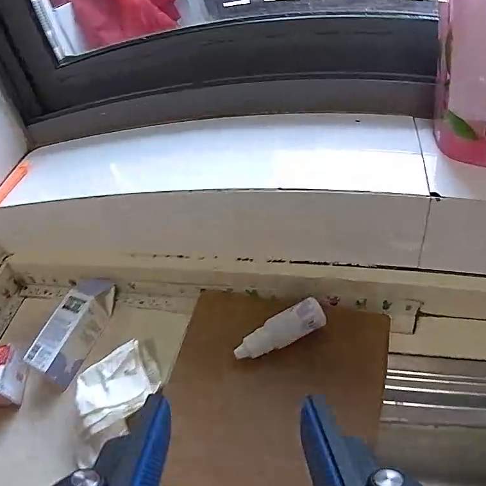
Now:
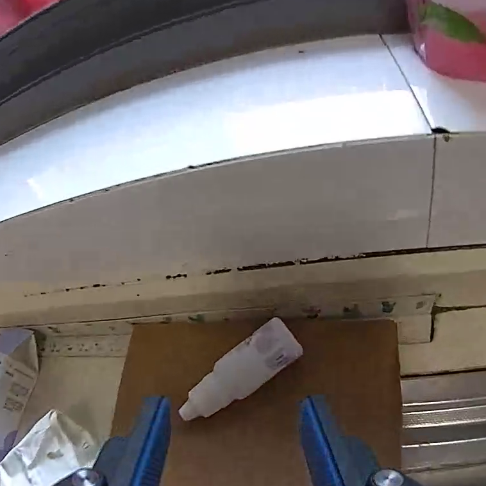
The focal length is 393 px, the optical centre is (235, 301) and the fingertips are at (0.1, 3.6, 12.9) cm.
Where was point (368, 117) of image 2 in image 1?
[390, 176]
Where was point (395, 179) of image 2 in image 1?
[400, 221]
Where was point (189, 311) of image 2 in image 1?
[247, 286]
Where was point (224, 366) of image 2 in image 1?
[272, 323]
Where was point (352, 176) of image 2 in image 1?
[375, 213]
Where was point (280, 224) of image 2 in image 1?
[324, 236]
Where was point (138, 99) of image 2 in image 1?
[223, 128]
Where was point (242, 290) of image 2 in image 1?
[289, 276]
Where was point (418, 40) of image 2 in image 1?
[437, 127]
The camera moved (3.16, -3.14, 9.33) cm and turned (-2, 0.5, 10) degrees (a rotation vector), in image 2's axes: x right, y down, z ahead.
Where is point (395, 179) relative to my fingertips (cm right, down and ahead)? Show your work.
Same point in image 1: (400, 221)
Lens distortion: too large to triangulate
Depth by eye ≈ 15.3 cm
Right of the camera ≈ 6.8 cm
Down from the camera ≈ -5.2 cm
From the fingertips = (right, down, depth) − fingertips = (6.8, -5.2, 15.3) − (0.1, 3.6, 12.9) = (6.7, -8.8, 2.4) cm
Is that point where the fingertips would close? no
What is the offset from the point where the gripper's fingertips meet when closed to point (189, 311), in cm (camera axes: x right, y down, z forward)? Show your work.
Same point in image 1: (247, 286)
Lens distortion: small
With the camera's turn undone = (247, 286) rotated by (2, -0.5, -10) degrees = (240, 271)
Shift in x = 240 − 189 = 51 px
Pixels from centre = 240 − 235 = 5 px
Depth = (focal length × move right − pixels from centre × move ahead) ÷ shift = (393 × 3.16 − 5 × 9.33) ÷ 51 = (1241.88 − 46.65) ÷ 51 = 1195.23 ÷ 51 = 23.4 cm
Right of the camera = (x − centre x) × depth ÷ focal length = (189 − 235) × 23.4 ÷ 393 = -2.7 cm
Down from the camera = (y − centre y) × depth ÷ focal length = (311 − 301) × 23.4 ÷ 393 = 0.6 cm
From the fingertips = (right, down, depth) − fingertips = (-2.7, 0.6, 23.4) − (0.1, 3.6, 12.9) = (-2.8, -3.0, 10.5) cm
Is that point where the fingertips would close? no
